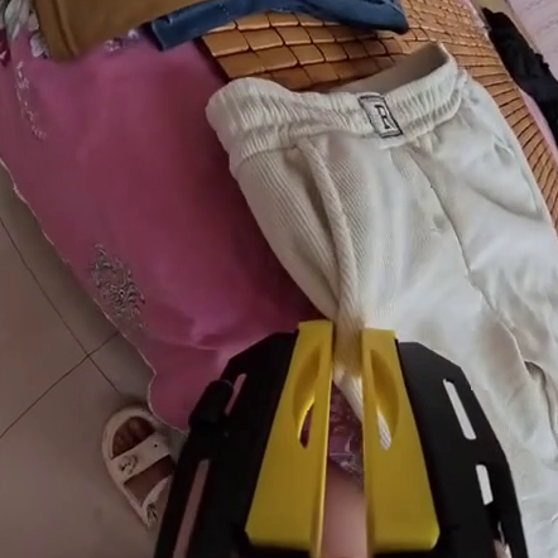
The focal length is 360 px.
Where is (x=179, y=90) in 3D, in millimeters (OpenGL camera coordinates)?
(-72, 129, -226)

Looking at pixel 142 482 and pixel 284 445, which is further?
pixel 142 482

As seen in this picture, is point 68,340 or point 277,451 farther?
point 68,340

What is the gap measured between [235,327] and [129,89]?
0.567 ft

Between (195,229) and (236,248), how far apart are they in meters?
0.028

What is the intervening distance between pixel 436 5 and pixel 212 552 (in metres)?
0.806

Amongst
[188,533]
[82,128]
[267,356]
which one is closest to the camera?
[188,533]

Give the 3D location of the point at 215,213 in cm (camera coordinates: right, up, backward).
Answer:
(-4.0, 4.0, -22.1)

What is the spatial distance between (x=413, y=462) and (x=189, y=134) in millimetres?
225

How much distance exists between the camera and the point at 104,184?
21.8cm

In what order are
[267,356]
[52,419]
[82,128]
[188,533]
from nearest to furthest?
[188,533]
[267,356]
[82,128]
[52,419]

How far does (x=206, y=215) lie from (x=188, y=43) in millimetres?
138

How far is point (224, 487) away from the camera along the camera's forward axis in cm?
6.6

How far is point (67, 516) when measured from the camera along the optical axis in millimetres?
488

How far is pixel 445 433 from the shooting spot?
0.071m

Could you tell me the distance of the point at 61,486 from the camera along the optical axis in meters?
0.501

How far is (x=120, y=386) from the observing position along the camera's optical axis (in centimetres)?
60.1

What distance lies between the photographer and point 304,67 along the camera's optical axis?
11.16 inches

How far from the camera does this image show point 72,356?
0.571m

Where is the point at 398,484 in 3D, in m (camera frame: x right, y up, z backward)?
(0.023, -0.042, -0.062)

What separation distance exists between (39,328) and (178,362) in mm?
447

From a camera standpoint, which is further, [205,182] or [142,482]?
[142,482]

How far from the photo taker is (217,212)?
0.221 m
